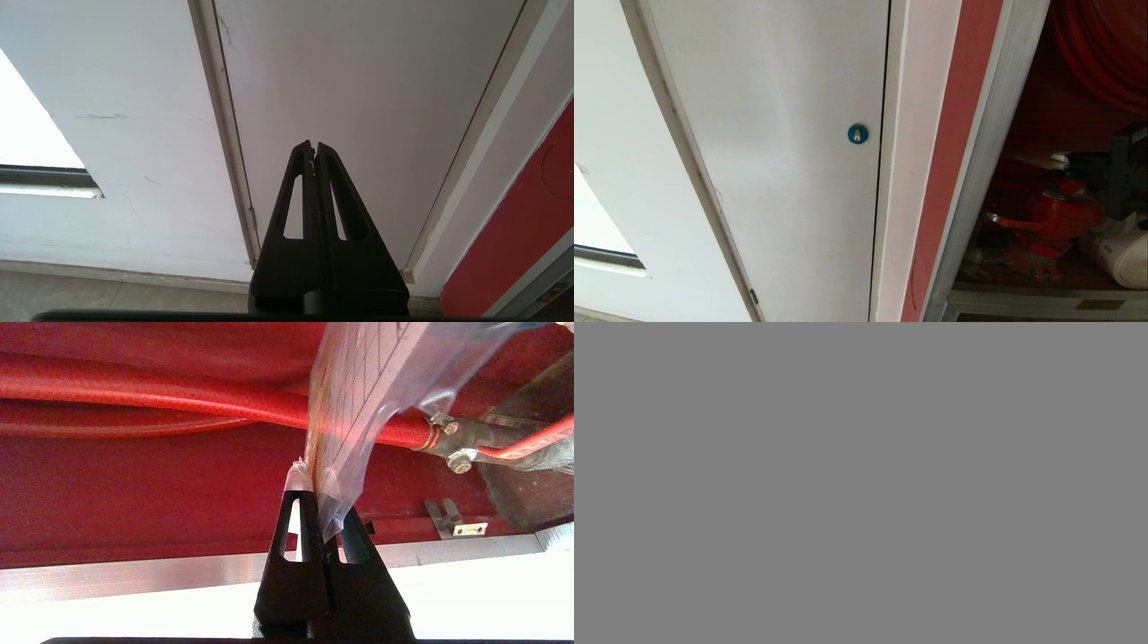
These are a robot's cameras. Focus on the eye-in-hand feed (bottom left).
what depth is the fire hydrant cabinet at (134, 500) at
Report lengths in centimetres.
22.1 centimetres
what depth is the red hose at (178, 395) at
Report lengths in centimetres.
16.9 centimetres
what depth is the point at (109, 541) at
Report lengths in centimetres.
20.3 centimetres
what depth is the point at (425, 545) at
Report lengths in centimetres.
24.5 centimetres
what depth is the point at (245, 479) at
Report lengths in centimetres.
25.6 centimetres
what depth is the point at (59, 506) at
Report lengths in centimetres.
20.2 centimetres
